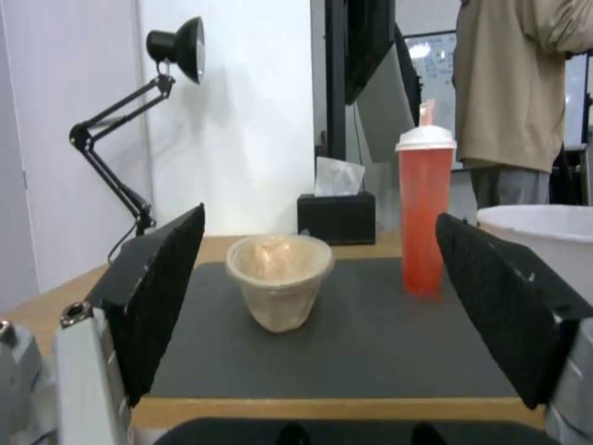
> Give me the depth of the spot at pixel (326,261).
Approximately 401 millimeters.
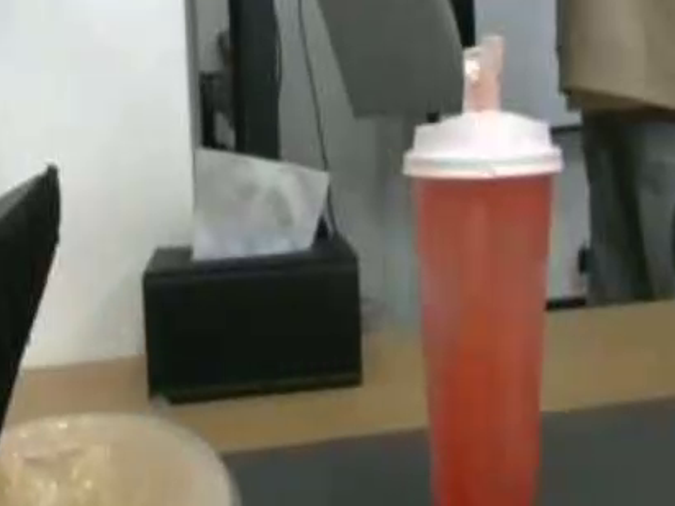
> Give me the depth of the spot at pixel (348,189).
Approximately 3045 millimeters.
